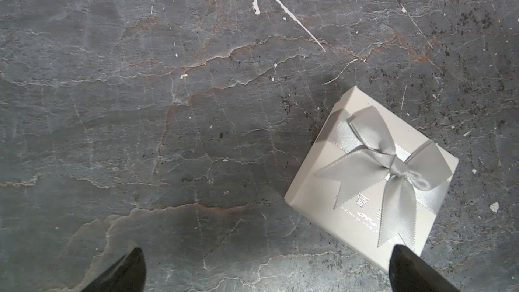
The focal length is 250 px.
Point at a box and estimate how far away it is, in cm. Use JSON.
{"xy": [351, 221], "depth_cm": 13.1}
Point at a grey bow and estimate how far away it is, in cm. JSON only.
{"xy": [358, 133], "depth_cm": 13.7}
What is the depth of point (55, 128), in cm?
15.0
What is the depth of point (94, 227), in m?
0.14
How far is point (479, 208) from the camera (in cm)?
17.9
